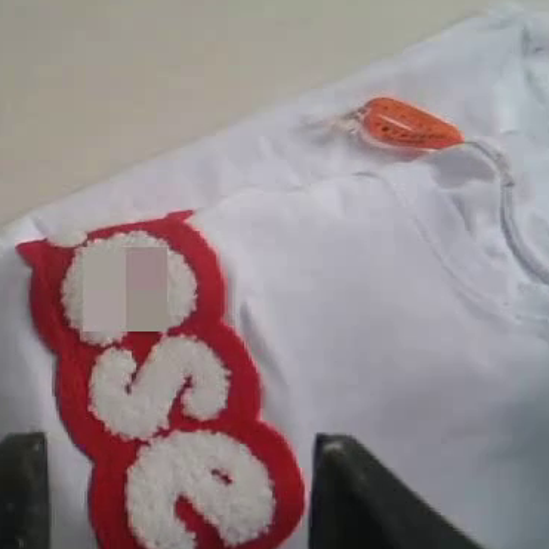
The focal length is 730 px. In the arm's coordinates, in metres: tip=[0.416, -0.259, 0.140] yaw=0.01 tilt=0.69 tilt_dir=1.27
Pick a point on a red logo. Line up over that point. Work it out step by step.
Red logo: at (159, 401)
Going straight down, the gripper lands at: (92, 500)
Gap right in the picture ≈ 0.020 m
Gap up in the picture ≈ 0.032 m
Picture right, in the arm's axes = (cos(yaw), sin(yaw)) = (cos(0.01), sin(0.01)) = (1.000, 0.010)
Picture up, in the arm's axes = (-sin(yaw), cos(yaw)) = (-0.010, 1.000)
Move = gap right · picture right + gap up · picture up = 0.020 · (1.000, 0.010) + 0.032 · (-0.010, 1.000) = (0.020, 0.032) m
Goal = tip + move = (0.416, -0.259) + (0.020, 0.032) = (0.436, -0.227) m
Length of the move = √(0.020² + 0.032²) = 0.038 m
Lined up already (within 0.02 m)? 0.038 ≥ 0.02, so no
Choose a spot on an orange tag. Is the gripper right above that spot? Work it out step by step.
Orange tag: at (406, 123)
Going straight down, the gripper lands at: (92, 500)
Gap right in the picture ≈ 0.153 m
Gap up in the picture ≈ 0.178 m
Picture right, in the arm's axes = (cos(yaw), sin(yaw)) = (cos(0.01), sin(0.01)) = (1.000, 0.010)
Picture up, in the arm's axes = (-sin(yaw), cos(yaw)) = (-0.010, 1.000)
Move = gap right · picture right + gap up · picture up = 0.153 · (1.000, 0.010) + 0.178 · (-0.010, 1.000) = (0.151, 0.180) m
Goal = tip + move = (0.416, -0.259) + (0.151, 0.180) = (0.567, -0.079) m
Length of the move = √(0.151² + 0.180²) = 0.235 m
Lined up (within 0.02 m)? 0.235 ≥ 0.02, so no
